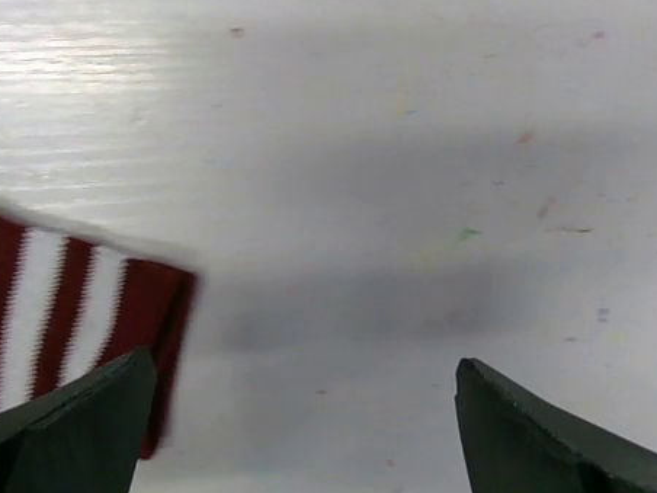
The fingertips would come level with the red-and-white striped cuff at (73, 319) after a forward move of 1.3 inches.
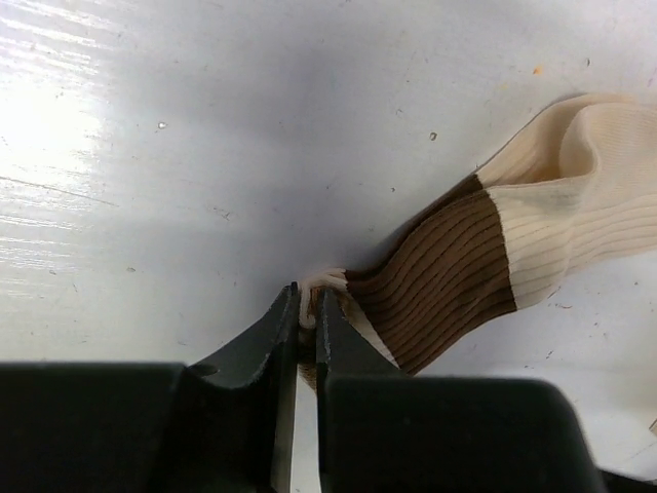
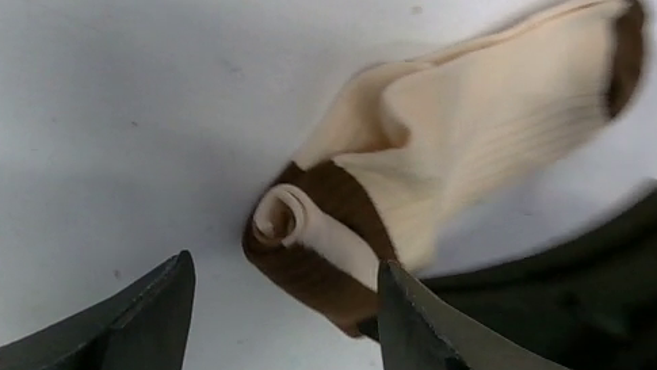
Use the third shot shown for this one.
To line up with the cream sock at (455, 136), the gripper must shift right.
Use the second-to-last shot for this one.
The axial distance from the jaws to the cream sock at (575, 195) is 1.5 inches.
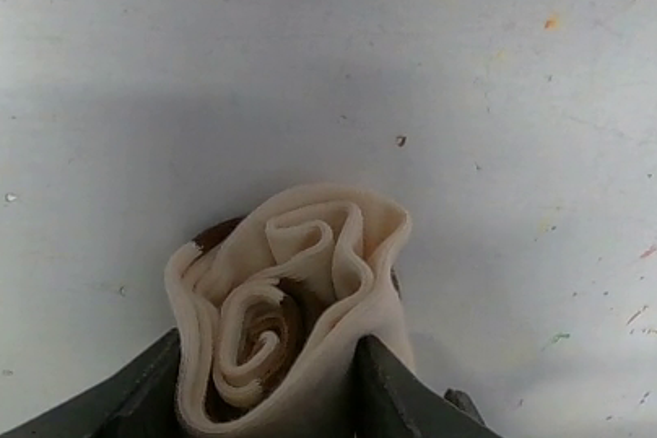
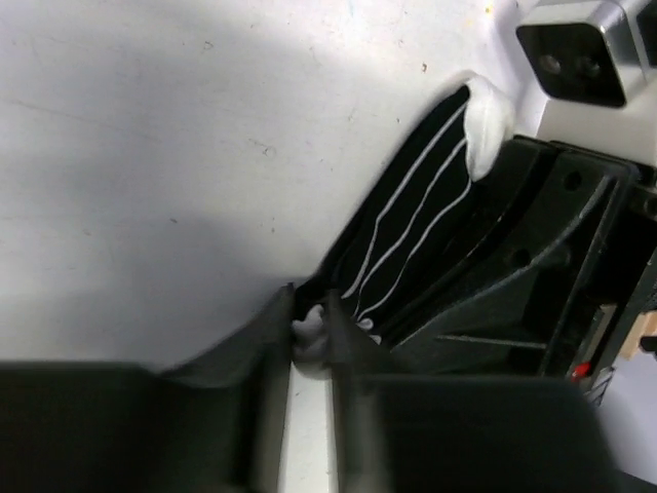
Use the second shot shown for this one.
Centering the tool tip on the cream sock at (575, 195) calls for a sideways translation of 4.1 inches right.
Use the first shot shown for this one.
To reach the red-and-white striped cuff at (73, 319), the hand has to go left.
